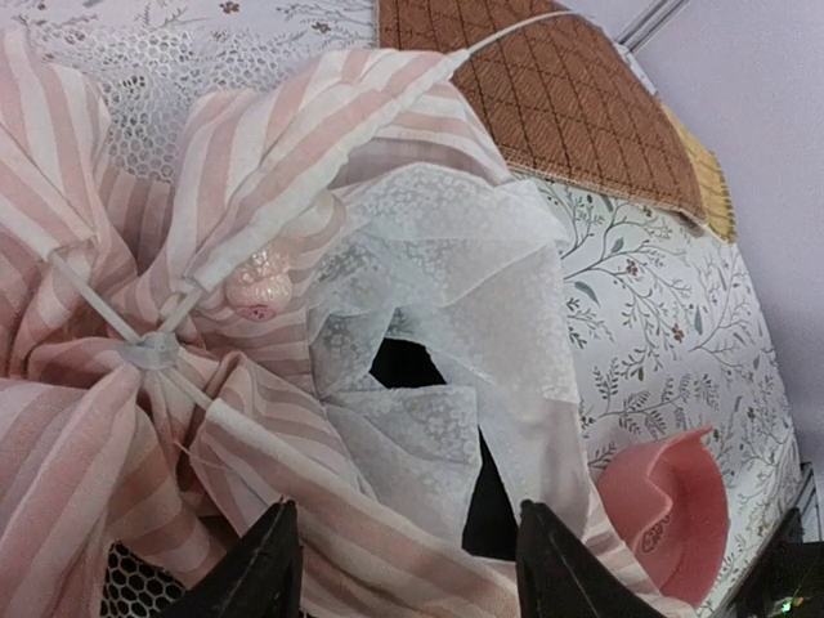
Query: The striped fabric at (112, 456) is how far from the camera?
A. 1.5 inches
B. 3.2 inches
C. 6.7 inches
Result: B. 3.2 inches
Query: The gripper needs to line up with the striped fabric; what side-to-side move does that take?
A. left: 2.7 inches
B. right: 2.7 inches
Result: A. left: 2.7 inches
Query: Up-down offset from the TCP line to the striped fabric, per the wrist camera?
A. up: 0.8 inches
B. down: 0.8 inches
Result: A. up: 0.8 inches
